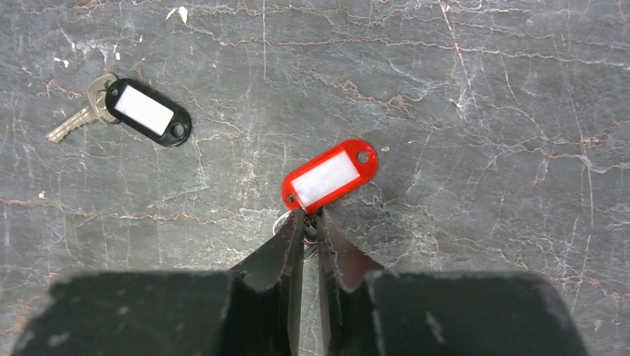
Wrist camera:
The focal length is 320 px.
If the camera were pointing due south, would the black-tagged key at (x=138, y=105) be east or west of the red-tagged key at (x=342, y=168)?
Answer:
east
A vertical line starts at the photo's centre and slides sideways. To cross the black-tagged key at (x=138, y=105) before reaching a side edge, which way should it slide, left or right?
Answer:
left
